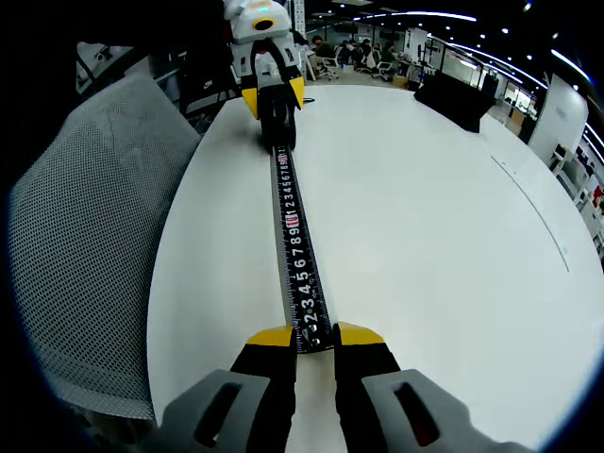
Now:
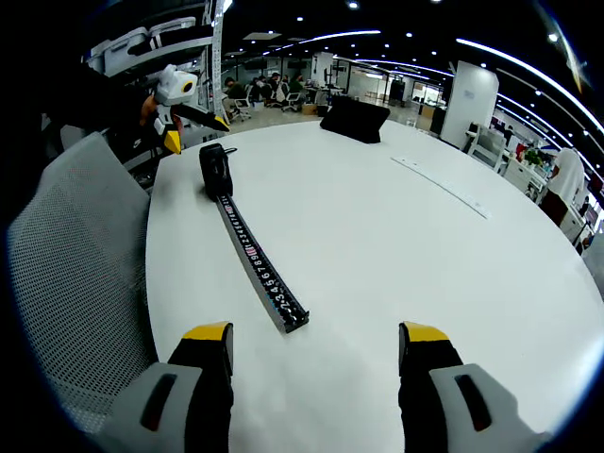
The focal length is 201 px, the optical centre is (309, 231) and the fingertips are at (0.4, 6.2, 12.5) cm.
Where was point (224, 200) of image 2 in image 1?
[280, 150]
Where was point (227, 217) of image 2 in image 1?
[276, 170]
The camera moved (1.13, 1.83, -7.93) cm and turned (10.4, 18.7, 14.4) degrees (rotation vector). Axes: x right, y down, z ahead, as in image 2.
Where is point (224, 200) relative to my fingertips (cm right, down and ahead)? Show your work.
Same point in image 1: (280, 150)
Lens distortion: too large to triangulate
Depth ≈ 29.4 cm
Right of the camera ≈ -13.4 cm
Down from the camera ≈ -4.9 cm
From the fingertips = (right, down, depth) - fingertips = (-13.4, -4.9, 29.4) - (0.4, 6.2, 12.5) = (-13.8, -11.1, 16.9) cm
Is that point where the fingertips would close? no
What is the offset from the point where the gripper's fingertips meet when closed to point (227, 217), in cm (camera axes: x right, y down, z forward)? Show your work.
Same point in image 1: (276, 170)
Lens distortion: too large to triangulate
Depth ≈ 26.6 cm
Right of the camera ≈ -11.4 cm
Down from the camera ≈ -2.0 cm
From the fingertips = (right, down, depth) - fingertips = (-11.4, -2.0, 26.6) - (0.4, 6.2, 12.5) = (-11.8, -8.2, 14.1) cm
Is that point where the fingertips would close? no
